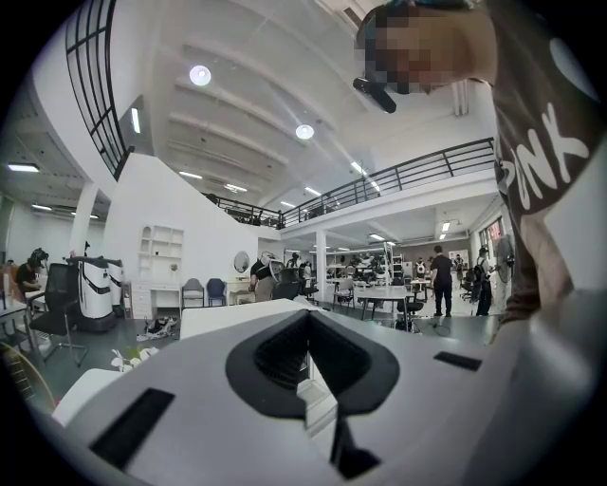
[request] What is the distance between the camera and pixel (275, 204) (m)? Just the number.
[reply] 9.049
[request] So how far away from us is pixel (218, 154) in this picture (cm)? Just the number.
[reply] 522.7
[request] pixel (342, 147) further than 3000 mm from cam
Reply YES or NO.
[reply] YES
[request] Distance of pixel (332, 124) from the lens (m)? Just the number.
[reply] 4.030
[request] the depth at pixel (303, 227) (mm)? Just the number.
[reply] 5153
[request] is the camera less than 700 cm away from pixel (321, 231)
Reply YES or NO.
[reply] YES
